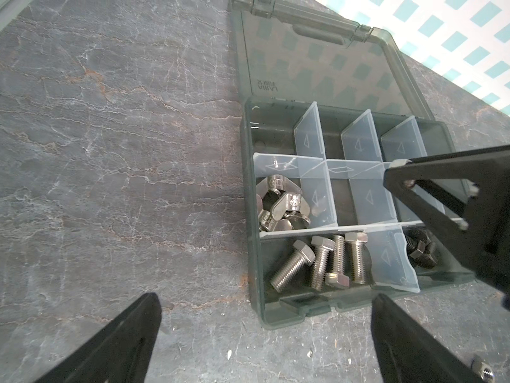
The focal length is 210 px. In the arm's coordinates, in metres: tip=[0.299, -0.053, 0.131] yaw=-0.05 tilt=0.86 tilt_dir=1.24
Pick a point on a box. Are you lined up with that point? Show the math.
Box: pixel (338, 115)
Going straight down, the gripper lands at: (221, 286)
Error right in the image ≈ 0.123 m
Error up in the image ≈ 0.177 m
Image right, in the arm's axes = (cos(yaw), sin(yaw)) = (cos(-0.05), sin(-0.05)) = (0.999, -0.050)
Image up, in the arm's axes = (-sin(yaw), cos(yaw)) = (0.050, 0.999)
Move = error right · image right + error up · image up = 0.123 · (0.999, -0.050) + 0.177 · (0.050, 0.999) = (0.132, 0.171) m
Target = tip + move = (0.299, -0.053) + (0.132, 0.171) = (0.431, 0.118) m
Length of the move = √(0.132² + 0.171²) = 0.216 m
Lined up (within 0.02 m)? 0.216 ≥ 0.02, so no
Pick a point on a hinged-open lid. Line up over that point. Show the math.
Hinged-open lid: pixel (310, 56)
Going straight down, the gripper lands at: (221, 286)
Error right in the image ≈ 0.117 m
Error up in the image ≈ 0.302 m
Image right, in the arm's axes = (cos(yaw), sin(yaw)) = (cos(-0.05), sin(-0.05)) = (0.999, -0.050)
Image up, in the arm's axes = (-sin(yaw), cos(yaw)) = (0.050, 0.999)
Move = error right · image right + error up · image up = 0.117 · (0.999, -0.050) + 0.302 · (0.050, 0.999) = (0.132, 0.296) m
Target = tip + move = (0.299, -0.053) + (0.132, 0.296) = (0.431, 0.243) m
Length of the move = √(0.132² + 0.296²) = 0.324 m
Lined up to begin with (within 0.02 m)? 0.324 ≥ 0.02, so no
